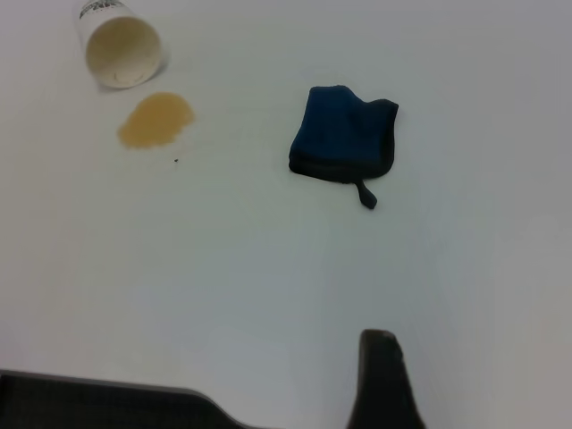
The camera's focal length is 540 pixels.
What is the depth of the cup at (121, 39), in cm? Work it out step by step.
Actual size ≈ 8.3 cm
Edge pixels: (83, 50), (155, 30)
Apparent size = √((155 - 83)² + (50 - 30)²) = 75 px
Distance = focal length · actual size / apparent size = 540 · 8.3 / 75 = 59.8 cm
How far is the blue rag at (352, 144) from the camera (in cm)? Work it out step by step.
Actual size ≈ 10.6 cm
Edge pixels: (300, 127), (393, 159)
Apparent size = √((393 - 300)² + (159 - 127)²) = 98 px
Distance = focal length · actual size / apparent size = 540 · 10.6 / 98 = 58.4 cm
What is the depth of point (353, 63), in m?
0.663
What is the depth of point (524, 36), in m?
0.685
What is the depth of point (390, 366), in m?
0.107
